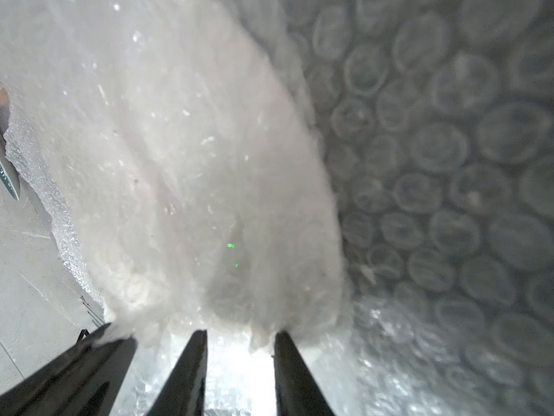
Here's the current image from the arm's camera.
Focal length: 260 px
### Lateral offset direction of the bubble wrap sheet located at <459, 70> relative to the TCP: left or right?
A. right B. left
A

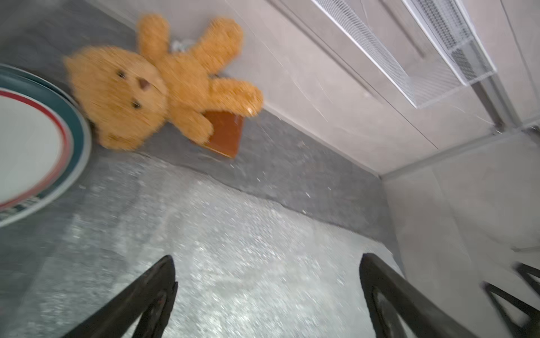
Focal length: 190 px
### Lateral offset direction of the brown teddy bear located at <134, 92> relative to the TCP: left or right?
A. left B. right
A

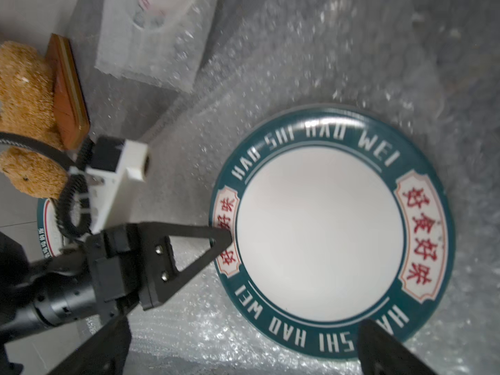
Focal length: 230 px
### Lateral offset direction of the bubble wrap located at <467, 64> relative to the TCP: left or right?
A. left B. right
B

